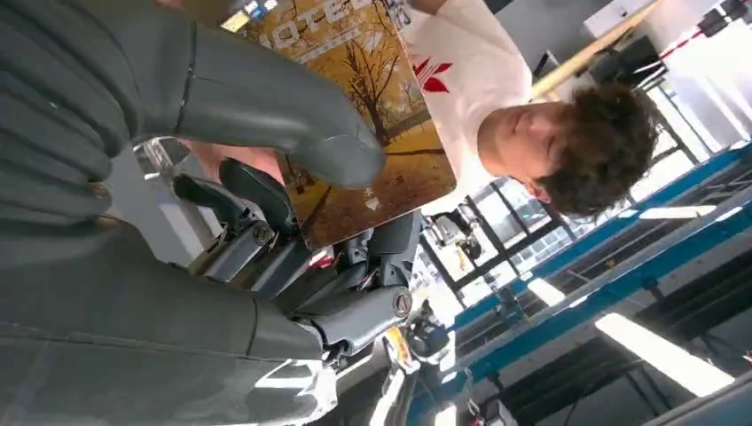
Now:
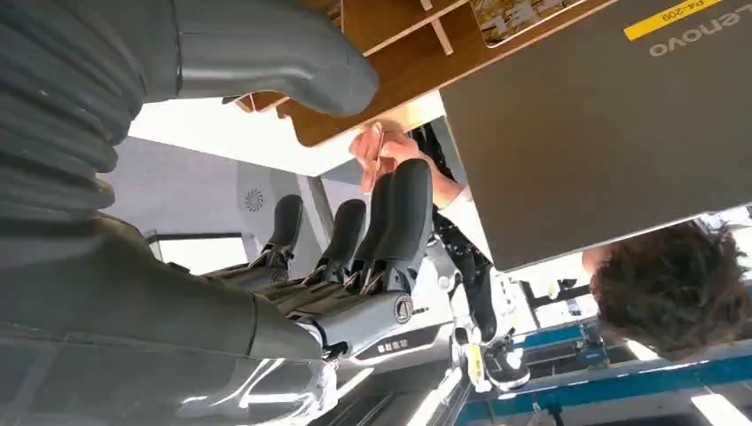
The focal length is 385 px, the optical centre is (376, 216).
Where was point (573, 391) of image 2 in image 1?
[505, 352]
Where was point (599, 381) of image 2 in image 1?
[523, 334]
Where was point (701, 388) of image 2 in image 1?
[599, 313]
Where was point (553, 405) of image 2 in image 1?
[490, 371]
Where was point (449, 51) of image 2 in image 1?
out of view
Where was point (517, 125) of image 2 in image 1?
out of view
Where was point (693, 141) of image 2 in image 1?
out of view
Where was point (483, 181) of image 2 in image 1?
out of view
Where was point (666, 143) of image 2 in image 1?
out of view
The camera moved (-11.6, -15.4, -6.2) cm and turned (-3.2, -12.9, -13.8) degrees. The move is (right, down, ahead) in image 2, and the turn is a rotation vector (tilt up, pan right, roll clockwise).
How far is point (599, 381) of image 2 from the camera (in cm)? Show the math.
Match in image 1: (523, 334)
Lens distortion: small
With the camera's turn undone = (523, 334) rotated by (3.2, 12.9, 13.8) degrees = (594, 368)
Shift in y = 368 - 381 = -13 px
Pixels from centre = 368 - 216 = 152 px
Depth = (focal length * move down - pixels from centre * move ahead) / shift = (385 * (-15.4) - 152 * (-6.2)) / (-13) = (-5929 - (-942.4)) / (-13) = -4986.6 / (-13) = 383.6 cm
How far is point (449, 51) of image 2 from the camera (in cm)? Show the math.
Match in image 1: out of view, so can't triangulate
Estimated depth ≈ 18.3 cm
